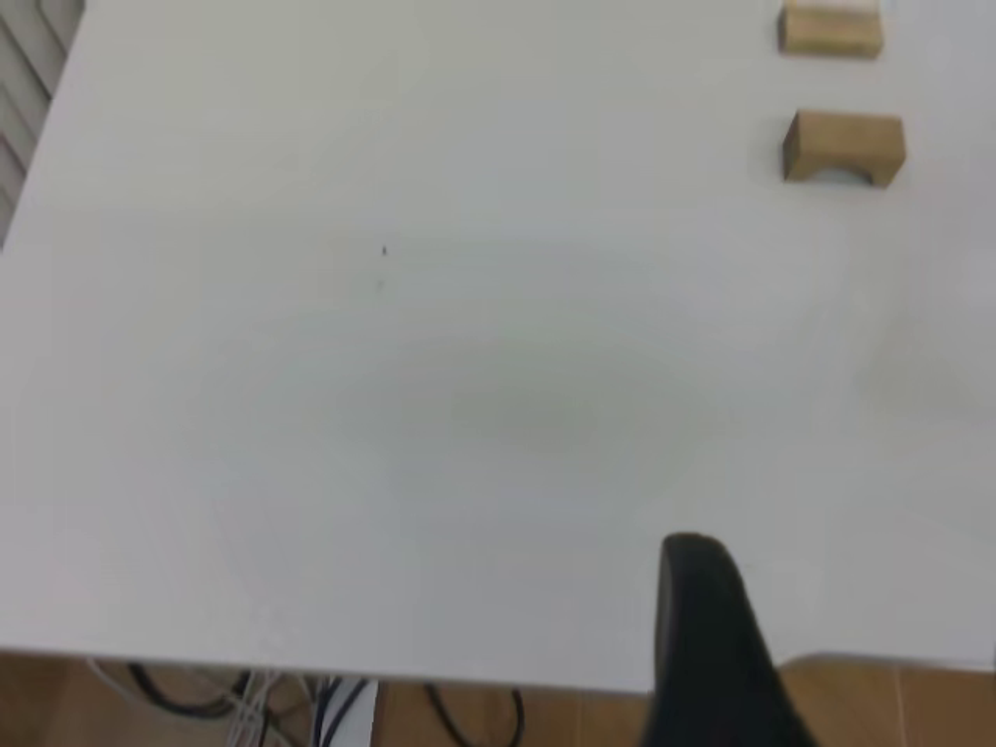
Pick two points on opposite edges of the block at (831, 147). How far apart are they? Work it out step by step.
Actual span ≈ 6.7 cm
Edge pixels: (783, 144), (904, 153)
Span in the image = √((904 − 783)² + (153 − 144)²) = 121 px
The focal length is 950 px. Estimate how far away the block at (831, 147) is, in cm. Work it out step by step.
Distance from the camera = focal length × actual span / span in the image = 950 × 6.7 / 121 = 52.6 cm
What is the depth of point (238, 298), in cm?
54.0
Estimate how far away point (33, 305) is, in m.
0.536
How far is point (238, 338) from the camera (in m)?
0.528
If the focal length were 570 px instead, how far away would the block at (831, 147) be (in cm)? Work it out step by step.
Distance from the camera = focal length × actual span / span in the image = 570 × 6.7 / 121 = 31.6 cm
